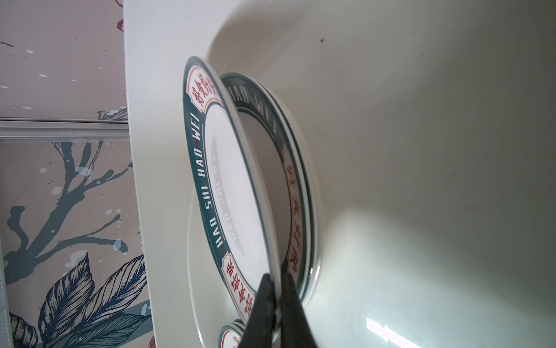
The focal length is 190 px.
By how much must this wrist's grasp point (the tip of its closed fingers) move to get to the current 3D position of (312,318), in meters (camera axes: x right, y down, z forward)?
(0.025, 0.049, 0.046)

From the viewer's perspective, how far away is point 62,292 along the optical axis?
473 millimetres

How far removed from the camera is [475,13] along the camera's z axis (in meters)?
0.060

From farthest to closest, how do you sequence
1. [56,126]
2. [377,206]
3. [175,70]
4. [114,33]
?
[56,126] > [114,33] > [175,70] > [377,206]

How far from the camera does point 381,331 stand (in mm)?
101

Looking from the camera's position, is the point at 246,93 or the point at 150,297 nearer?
the point at 246,93

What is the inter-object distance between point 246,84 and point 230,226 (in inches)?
5.02

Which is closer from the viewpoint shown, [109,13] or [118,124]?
[109,13]

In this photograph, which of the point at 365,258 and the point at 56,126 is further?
the point at 56,126

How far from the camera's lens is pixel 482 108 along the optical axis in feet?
0.201

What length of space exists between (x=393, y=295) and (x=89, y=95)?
0.552 metres

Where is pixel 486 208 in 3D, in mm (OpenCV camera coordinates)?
(70, 12, 65)

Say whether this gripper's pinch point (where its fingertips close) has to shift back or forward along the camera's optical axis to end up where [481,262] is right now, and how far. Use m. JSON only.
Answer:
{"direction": "back", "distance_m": 0.027}

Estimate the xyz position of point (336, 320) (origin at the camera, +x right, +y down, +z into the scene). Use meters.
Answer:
(0.038, 0.088, 0.124)

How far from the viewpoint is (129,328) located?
543mm

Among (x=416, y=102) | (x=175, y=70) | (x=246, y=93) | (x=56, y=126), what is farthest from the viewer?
(x=56, y=126)

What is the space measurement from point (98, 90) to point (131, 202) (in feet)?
1.014

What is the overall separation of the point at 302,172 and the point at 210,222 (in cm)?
15.9

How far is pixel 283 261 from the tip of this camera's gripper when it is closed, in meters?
0.025

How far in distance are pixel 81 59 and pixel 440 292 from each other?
1.493 ft

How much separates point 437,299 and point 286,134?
3.60 inches

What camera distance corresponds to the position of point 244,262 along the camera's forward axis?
168 millimetres

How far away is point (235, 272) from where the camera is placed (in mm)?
183

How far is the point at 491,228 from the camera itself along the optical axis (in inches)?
2.56

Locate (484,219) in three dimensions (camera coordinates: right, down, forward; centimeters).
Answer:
(7.0, 1.5, 6.6)

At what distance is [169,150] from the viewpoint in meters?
0.235

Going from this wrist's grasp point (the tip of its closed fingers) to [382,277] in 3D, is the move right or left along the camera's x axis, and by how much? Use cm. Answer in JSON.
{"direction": "right", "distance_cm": 5.2}
